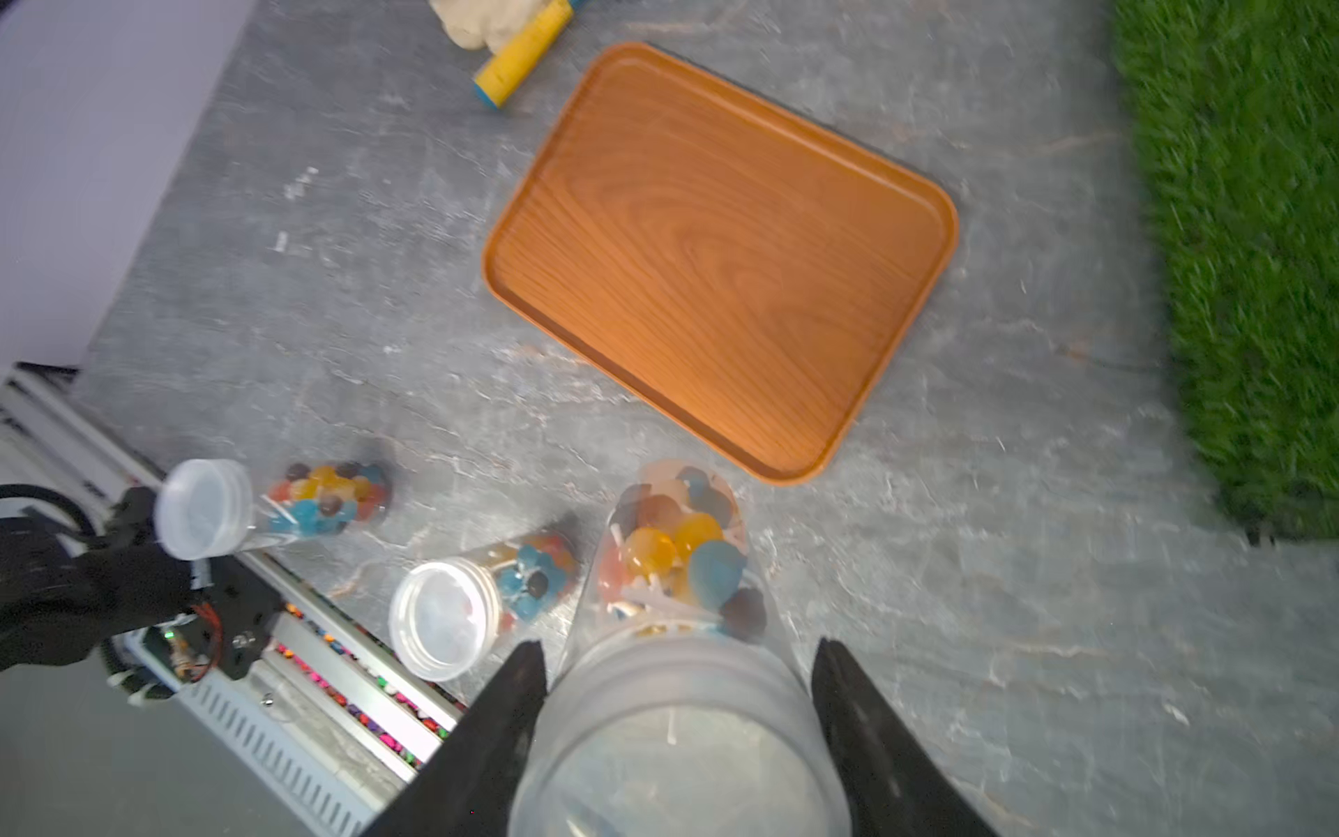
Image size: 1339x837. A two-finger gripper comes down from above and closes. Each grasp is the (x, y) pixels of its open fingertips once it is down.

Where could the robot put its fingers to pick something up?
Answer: [[455, 536], [495, 676]]

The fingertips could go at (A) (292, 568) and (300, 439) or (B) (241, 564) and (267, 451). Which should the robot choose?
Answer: B

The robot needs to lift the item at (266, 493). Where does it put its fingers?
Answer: [[244, 571], [251, 443]]

